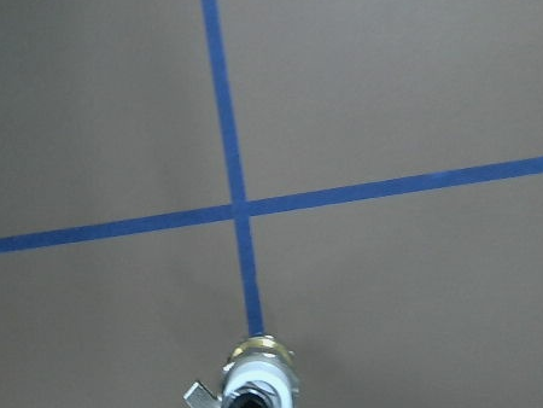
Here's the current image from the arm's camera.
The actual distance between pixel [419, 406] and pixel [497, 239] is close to 11.5 centimetres.
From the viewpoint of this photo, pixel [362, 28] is 36.1 centimetres away.
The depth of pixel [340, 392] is 35.4 centimetres.
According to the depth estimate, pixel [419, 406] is 35.3 centimetres from the camera.
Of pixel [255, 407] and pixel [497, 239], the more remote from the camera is pixel [497, 239].
